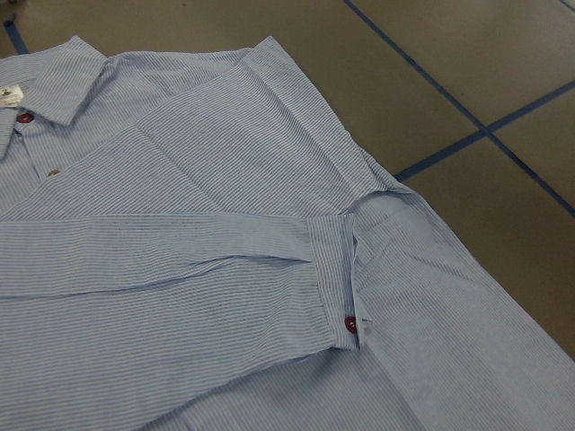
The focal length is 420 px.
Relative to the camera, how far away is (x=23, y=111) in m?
0.373

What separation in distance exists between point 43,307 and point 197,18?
368 millimetres

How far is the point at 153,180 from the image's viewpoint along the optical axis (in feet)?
1.183

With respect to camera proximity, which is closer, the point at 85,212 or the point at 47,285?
the point at 47,285

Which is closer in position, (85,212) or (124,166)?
(85,212)

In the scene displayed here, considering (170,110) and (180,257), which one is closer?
(180,257)

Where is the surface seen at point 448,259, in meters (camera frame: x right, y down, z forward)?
(0.144, 0.037, 0.375)

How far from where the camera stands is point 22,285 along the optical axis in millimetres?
291

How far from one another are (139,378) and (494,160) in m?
0.412

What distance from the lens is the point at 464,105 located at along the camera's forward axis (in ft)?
1.651

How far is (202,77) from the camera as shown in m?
0.441

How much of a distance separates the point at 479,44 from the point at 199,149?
17.38 inches

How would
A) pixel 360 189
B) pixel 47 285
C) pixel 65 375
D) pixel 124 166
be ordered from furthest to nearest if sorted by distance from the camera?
pixel 360 189, pixel 124 166, pixel 47 285, pixel 65 375

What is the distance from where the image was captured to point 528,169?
466 mm

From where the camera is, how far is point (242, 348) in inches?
11.41

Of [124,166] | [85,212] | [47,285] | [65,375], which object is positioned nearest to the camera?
[65,375]

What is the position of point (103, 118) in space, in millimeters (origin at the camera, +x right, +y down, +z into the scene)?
(-172, -93, 390)

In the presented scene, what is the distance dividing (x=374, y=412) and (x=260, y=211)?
0.584ft

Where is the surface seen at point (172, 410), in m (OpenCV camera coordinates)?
(-0.074, 0.124, 0.268)

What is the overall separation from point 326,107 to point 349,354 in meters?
0.258

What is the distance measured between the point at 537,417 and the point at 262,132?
33.4 cm

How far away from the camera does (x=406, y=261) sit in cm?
36.5

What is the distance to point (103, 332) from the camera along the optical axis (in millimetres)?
282
